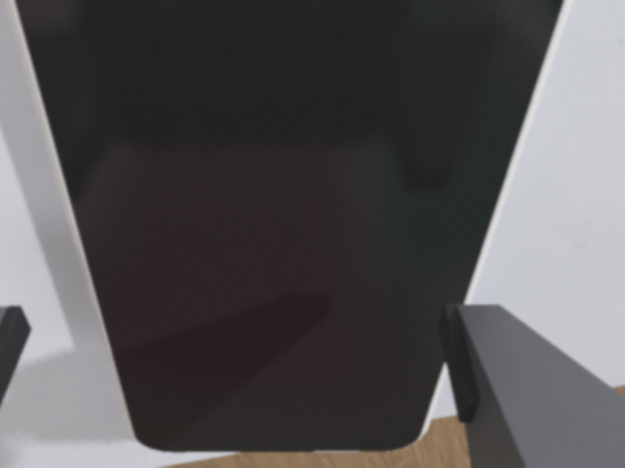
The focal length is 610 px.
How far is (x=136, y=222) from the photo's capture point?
107 mm

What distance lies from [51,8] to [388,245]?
66 millimetres

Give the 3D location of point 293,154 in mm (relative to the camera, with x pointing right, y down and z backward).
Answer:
(-3, -13, -98)

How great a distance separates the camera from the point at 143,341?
0.424ft

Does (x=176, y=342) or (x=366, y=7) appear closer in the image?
(x=366, y=7)

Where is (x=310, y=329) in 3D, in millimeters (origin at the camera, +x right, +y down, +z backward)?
(0, 20, -129)

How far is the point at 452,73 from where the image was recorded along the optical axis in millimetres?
90

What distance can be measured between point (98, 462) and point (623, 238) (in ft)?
0.500

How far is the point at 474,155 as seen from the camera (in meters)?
0.100

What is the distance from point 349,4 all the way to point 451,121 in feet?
0.082

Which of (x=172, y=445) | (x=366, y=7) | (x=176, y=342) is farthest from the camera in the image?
(x=172, y=445)

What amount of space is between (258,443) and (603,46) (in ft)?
0.397

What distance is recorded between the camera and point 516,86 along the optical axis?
9.2cm

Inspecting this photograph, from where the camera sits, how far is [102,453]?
6.93 inches

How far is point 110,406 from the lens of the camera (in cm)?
16.0

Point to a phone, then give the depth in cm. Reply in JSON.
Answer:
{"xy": [281, 199], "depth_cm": 10.5}

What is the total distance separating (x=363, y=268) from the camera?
11.7 cm
